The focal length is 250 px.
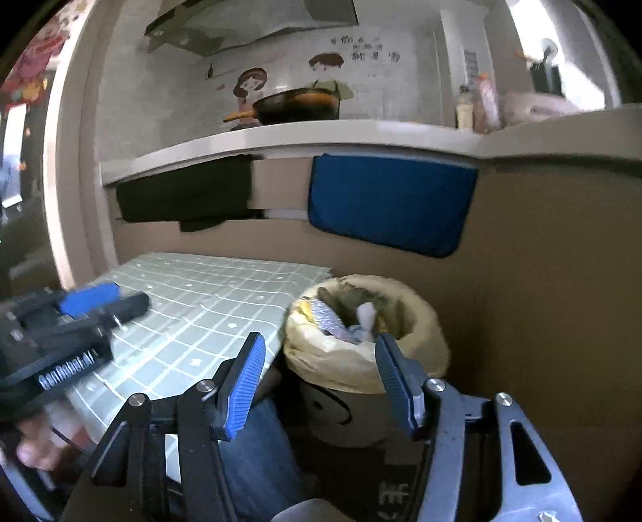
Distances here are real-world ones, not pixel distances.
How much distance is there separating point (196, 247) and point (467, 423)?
0.793 m

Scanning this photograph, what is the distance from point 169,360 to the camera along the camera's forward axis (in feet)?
0.922

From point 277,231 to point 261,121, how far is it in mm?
461

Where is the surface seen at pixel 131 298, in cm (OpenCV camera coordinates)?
(-13.1, 1.7, 13.4)

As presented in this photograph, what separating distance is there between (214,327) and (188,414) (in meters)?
0.335

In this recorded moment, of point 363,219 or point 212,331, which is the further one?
point 363,219

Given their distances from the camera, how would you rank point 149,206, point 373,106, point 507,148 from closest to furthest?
point 507,148, point 149,206, point 373,106

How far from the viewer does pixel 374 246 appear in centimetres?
57.9

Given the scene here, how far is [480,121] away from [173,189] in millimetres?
977

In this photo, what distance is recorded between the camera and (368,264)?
1.960ft

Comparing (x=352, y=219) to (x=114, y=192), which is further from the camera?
(x=114, y=192)

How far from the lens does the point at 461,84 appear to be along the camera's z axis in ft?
1.950

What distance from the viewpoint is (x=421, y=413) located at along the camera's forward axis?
67 mm

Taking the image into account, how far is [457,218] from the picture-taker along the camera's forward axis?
1.614ft

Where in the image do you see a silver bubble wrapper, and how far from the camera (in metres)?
(327, 317), 0.407 metres

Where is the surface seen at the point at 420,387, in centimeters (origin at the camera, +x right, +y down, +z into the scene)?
(3.5, 4.1, 7.6)

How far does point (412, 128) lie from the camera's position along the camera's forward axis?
1.401 ft

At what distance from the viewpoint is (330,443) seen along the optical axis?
16.74 inches
